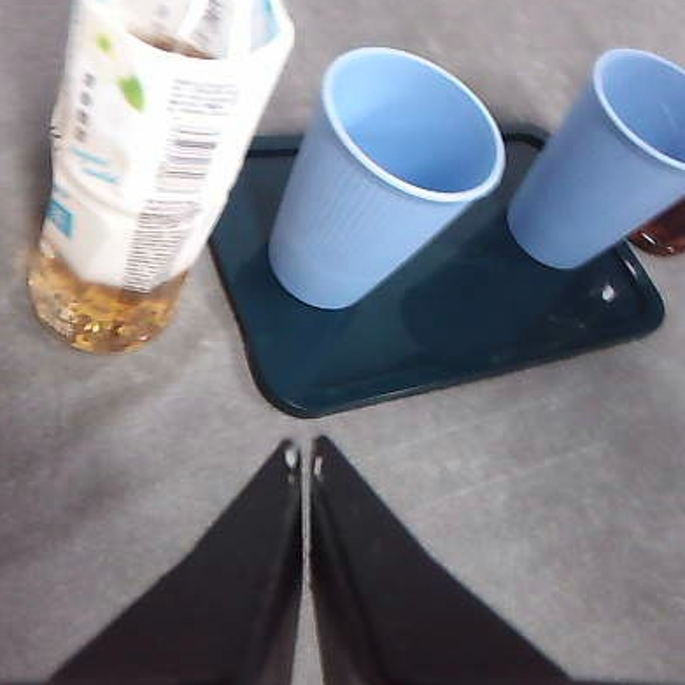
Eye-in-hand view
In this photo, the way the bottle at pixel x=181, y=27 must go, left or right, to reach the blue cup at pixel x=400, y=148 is right.
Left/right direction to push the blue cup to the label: left.
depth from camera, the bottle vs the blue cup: closer
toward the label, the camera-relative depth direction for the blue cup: closer
